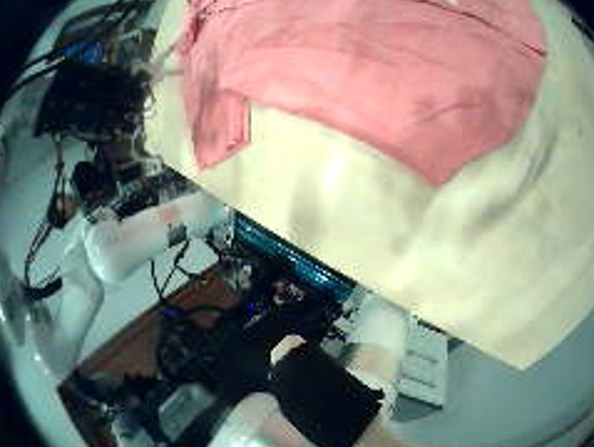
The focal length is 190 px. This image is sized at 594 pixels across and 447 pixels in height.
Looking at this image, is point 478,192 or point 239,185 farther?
point 239,185

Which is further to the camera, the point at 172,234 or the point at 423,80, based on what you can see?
the point at 172,234

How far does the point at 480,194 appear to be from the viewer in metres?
0.143

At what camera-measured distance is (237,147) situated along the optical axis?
30.0cm

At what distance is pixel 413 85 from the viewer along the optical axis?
0.144 m

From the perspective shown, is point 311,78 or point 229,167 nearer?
point 311,78

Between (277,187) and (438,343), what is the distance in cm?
128.4

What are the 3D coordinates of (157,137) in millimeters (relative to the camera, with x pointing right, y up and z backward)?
(-431, 266, -475)

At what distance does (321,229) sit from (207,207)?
27.4 cm

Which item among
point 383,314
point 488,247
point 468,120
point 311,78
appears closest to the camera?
point 468,120

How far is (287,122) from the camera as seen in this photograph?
245 mm

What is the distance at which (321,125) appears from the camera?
0.725 feet

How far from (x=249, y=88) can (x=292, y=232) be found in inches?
8.97

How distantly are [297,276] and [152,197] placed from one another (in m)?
1.572

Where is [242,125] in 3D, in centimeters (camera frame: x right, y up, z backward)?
(-8.8, 15.5, -27.5)

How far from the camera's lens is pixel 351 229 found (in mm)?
250

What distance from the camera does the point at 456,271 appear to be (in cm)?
18.3

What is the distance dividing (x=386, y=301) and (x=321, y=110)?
282 mm

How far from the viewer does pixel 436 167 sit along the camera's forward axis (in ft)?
0.515

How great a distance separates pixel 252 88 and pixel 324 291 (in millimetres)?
394

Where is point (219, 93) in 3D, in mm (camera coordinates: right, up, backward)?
(-136, 224, -274)

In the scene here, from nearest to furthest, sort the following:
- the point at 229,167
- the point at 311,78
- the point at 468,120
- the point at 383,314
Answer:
the point at 468,120, the point at 311,78, the point at 383,314, the point at 229,167

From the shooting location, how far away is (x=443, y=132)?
145mm
